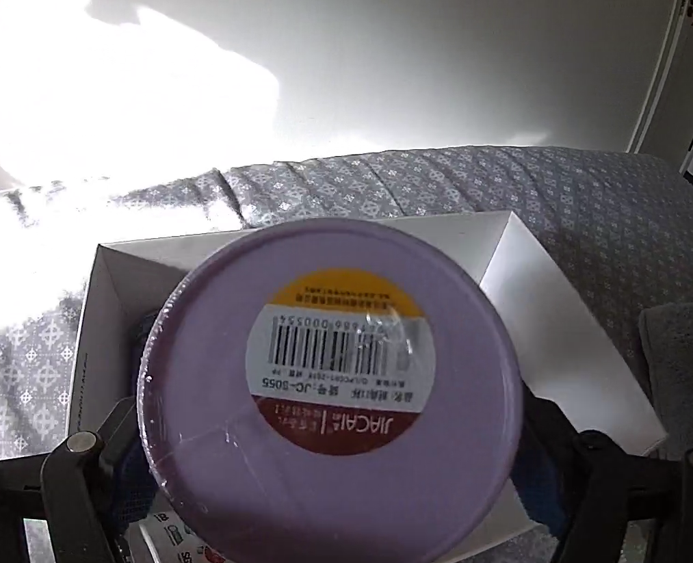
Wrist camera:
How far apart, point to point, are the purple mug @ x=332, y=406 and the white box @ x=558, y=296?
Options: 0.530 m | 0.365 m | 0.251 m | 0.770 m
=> 0.251 m
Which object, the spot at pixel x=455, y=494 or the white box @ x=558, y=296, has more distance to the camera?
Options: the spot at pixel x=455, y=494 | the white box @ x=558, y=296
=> the white box @ x=558, y=296
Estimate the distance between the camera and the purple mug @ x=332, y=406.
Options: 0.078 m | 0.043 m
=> 0.078 m
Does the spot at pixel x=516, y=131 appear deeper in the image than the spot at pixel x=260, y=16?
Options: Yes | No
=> Yes
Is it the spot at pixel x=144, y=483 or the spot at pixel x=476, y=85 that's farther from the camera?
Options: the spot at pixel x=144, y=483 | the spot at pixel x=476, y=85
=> the spot at pixel x=476, y=85
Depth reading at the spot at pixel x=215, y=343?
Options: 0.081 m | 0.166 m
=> 0.081 m
